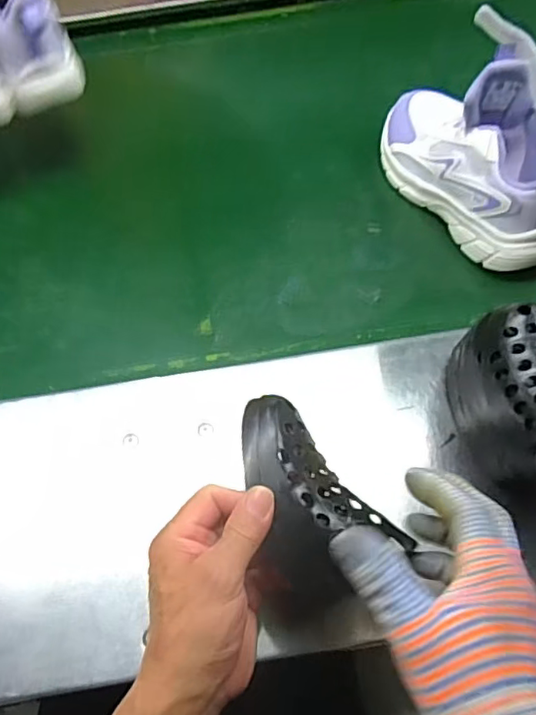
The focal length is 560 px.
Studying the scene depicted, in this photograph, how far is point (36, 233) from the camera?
60.1cm

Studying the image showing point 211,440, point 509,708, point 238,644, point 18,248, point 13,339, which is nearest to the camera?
point 509,708

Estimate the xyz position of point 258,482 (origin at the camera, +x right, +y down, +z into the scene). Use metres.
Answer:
(-0.007, 0.080, 0.350)

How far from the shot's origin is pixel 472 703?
25.3 centimetres

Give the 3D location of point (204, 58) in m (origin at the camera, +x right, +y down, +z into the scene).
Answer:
(-0.090, -0.378, 0.785)

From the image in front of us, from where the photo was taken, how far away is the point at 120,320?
1.798 ft

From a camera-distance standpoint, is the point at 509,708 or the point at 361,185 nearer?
the point at 509,708

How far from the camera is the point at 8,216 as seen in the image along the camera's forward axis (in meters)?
0.614

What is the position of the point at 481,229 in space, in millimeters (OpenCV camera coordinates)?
(194, -114, 590)

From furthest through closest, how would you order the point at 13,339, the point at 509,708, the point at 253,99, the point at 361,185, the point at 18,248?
the point at 253,99
the point at 361,185
the point at 18,248
the point at 13,339
the point at 509,708

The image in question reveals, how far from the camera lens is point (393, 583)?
28.3 centimetres

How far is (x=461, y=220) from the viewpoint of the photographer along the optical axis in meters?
0.608

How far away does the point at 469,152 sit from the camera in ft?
1.929

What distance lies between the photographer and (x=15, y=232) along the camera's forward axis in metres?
0.598

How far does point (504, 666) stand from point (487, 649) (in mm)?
11

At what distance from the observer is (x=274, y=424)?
1.220ft

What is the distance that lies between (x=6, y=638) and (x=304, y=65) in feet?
2.399

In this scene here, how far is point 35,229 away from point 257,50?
389 millimetres

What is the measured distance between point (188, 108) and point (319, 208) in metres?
0.231

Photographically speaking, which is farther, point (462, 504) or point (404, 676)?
point (462, 504)

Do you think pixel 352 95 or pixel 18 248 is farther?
pixel 352 95

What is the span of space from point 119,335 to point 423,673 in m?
0.390

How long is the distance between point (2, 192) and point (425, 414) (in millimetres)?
514
